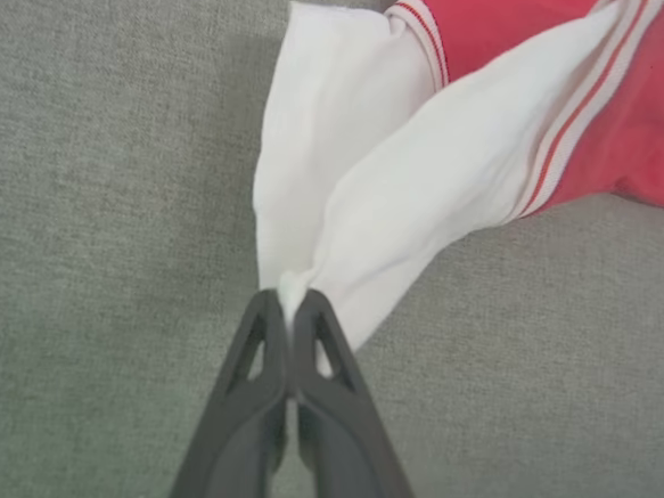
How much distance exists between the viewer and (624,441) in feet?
0.777

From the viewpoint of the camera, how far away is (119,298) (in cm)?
15.3

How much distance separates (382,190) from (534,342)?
0.415 ft

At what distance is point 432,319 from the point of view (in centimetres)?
19.7

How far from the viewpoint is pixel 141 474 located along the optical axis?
148mm

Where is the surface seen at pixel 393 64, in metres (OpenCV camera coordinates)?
(0.020, -0.061, 0.187)

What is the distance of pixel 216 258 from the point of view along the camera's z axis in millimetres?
168

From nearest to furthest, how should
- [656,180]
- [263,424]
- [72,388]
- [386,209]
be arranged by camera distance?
[263,424] → [386,209] → [72,388] → [656,180]

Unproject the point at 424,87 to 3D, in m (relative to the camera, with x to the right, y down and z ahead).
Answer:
(0.032, -0.056, 0.196)

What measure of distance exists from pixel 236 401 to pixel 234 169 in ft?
0.370

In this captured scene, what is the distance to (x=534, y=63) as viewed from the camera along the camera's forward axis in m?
0.143

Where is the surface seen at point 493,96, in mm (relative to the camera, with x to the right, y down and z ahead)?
(39, -37, 137)

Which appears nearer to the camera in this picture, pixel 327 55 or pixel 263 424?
pixel 263 424

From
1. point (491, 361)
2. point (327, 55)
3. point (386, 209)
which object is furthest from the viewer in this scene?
point (491, 361)

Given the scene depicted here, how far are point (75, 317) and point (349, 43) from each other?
11.5cm

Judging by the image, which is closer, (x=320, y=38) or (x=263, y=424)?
(x=263, y=424)

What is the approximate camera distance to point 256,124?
18.3cm

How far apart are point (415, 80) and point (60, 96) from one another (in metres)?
0.113

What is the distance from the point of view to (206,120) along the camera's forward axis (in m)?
0.175

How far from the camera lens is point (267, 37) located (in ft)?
0.634

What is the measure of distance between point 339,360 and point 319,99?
0.101 m

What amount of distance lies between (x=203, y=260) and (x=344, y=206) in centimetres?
6.2

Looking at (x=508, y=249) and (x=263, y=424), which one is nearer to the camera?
(x=263, y=424)
